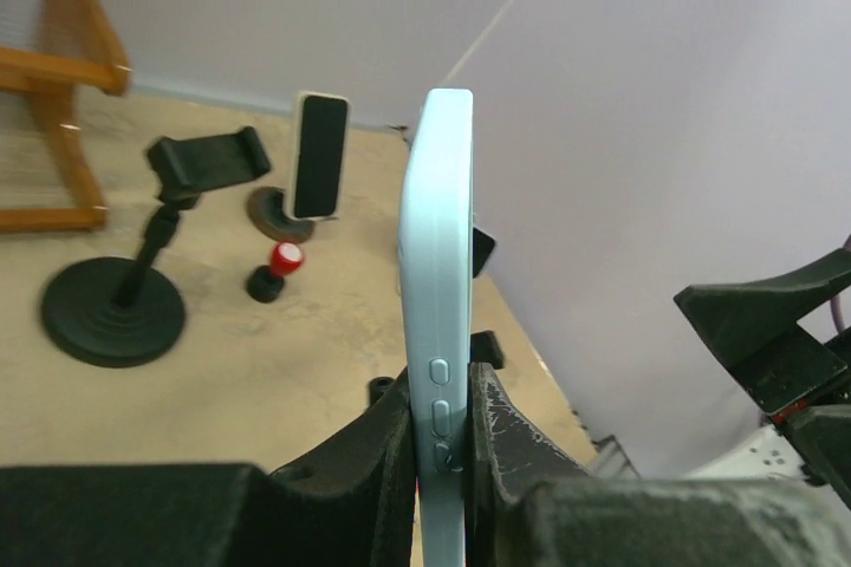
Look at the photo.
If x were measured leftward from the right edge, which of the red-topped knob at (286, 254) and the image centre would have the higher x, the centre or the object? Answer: the object
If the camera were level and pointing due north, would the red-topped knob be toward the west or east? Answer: west
